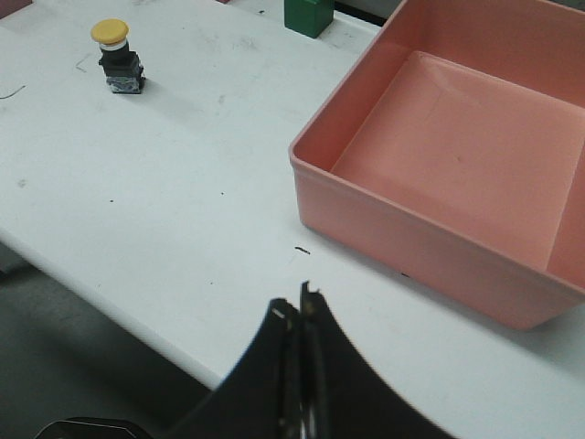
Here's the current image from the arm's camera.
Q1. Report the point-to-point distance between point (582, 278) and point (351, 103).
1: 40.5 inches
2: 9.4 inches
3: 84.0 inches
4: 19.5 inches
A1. 2

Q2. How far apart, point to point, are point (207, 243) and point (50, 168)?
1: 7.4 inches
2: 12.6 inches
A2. 1

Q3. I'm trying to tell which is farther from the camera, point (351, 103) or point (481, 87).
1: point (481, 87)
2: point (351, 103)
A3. 1

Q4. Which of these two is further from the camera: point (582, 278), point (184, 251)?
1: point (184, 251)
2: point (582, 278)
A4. 1

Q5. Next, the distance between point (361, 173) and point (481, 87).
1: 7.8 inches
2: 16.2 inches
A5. 1

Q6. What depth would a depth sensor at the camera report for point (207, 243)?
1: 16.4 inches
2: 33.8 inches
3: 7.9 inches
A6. 1

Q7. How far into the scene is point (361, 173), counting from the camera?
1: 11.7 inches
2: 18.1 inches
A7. 2

